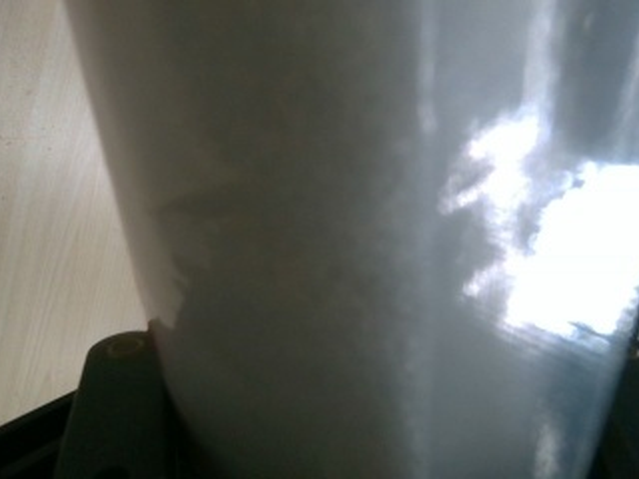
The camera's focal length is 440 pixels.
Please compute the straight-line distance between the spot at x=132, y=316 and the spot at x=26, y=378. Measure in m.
0.14 m
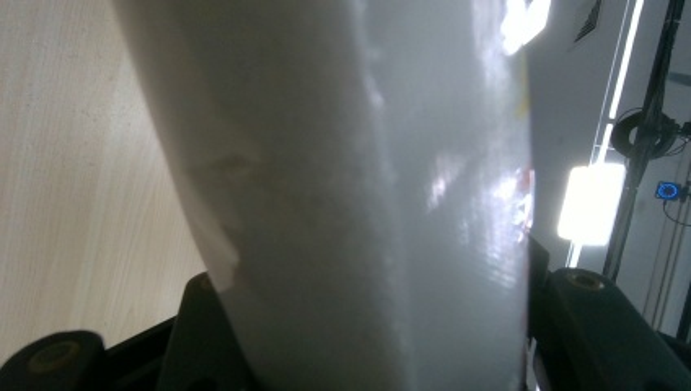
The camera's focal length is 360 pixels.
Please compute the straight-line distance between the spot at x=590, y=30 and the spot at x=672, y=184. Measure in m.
0.66 m
